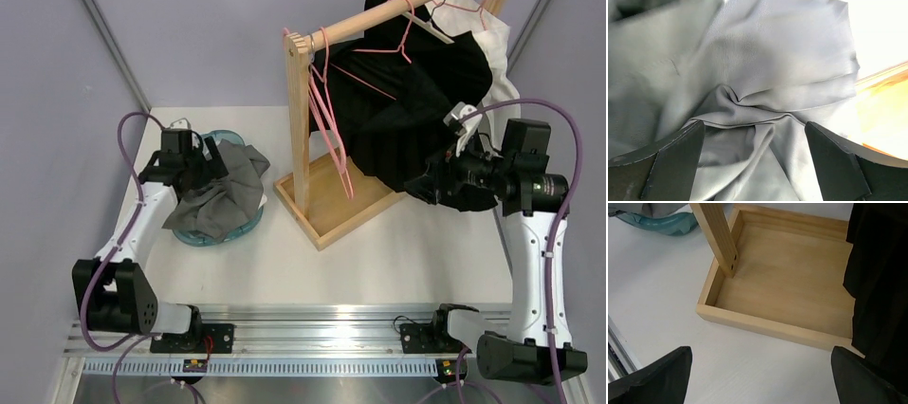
Input: Relative to the gripper, how far over to the left or right is the rack post seen at (703, 206), in mm? Roughly is fine.
Output: left: 75 mm
Input: Where along the depth axis is the rack post seen at (703, 206), counting from the camera, in mm? Roughly is fine.
Output: approx. 340 mm
